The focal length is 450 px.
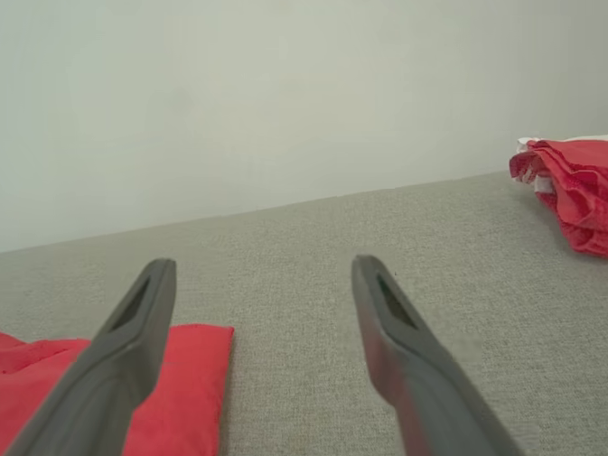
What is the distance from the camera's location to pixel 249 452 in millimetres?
226

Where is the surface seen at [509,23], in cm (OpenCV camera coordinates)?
(25.6, -25.4, 55.9)

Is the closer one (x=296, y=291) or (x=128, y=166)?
(x=296, y=291)

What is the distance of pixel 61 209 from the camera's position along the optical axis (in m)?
0.705

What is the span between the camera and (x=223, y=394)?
257mm

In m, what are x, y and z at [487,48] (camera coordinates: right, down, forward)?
(0.233, -0.228, 0.572)

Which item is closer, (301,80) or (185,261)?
(185,261)

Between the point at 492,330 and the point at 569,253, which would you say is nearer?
the point at 492,330

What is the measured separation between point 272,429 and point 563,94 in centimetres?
57.6

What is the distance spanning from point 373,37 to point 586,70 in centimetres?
27.5

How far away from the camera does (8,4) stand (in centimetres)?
57.1

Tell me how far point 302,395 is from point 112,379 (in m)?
0.189

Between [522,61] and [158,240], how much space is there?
501mm

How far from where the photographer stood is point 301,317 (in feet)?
0.996

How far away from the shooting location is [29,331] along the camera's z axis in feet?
1.133

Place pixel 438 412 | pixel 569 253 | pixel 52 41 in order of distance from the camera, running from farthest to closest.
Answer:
pixel 52 41, pixel 569 253, pixel 438 412

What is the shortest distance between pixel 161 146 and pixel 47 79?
186 mm

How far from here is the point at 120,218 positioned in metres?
0.706

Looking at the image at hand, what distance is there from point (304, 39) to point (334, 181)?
201 millimetres

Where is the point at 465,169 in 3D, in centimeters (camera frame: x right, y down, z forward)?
(22.9, -8.3, 64.1)

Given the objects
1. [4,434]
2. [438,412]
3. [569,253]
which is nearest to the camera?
[438,412]

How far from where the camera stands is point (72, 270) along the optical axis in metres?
0.436

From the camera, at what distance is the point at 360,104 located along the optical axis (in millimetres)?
609
